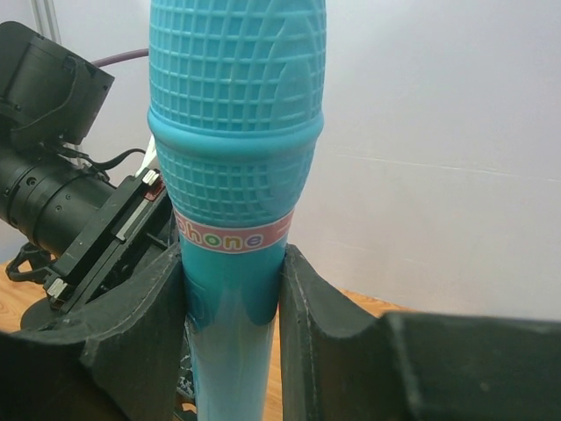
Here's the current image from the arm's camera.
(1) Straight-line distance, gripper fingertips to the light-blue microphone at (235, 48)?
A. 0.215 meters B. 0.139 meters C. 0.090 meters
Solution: C. 0.090 meters
